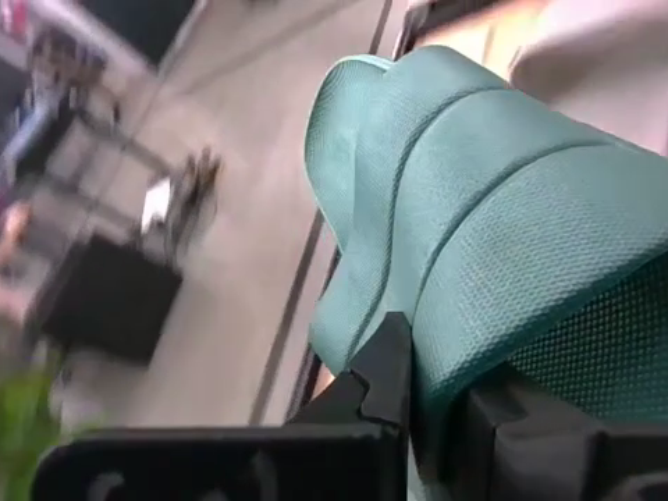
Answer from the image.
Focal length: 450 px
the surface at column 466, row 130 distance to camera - 10.4 cm
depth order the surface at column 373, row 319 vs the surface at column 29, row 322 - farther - the surface at column 29, row 322
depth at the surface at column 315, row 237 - 227.2 cm
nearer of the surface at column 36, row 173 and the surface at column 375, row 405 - the surface at column 375, row 405
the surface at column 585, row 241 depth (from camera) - 7.1 cm
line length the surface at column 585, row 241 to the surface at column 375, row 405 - 4.4 cm
